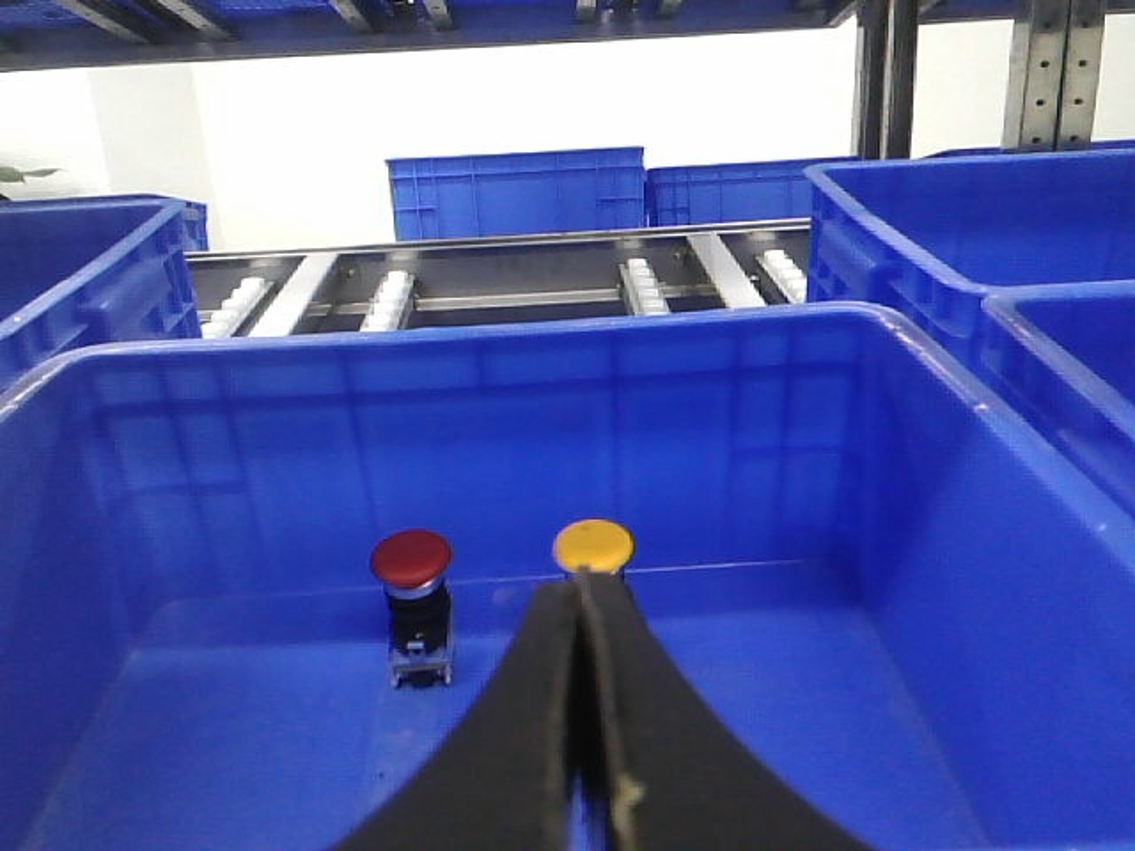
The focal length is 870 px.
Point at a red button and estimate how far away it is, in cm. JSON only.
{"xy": [412, 557], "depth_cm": 42.1}
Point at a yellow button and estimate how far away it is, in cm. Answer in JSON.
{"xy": [596, 545], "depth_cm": 41.8}
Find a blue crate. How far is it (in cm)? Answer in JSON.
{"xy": [876, 571], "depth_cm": 46.0}
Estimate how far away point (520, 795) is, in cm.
6.8
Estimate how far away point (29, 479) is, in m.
0.396
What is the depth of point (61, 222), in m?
0.743
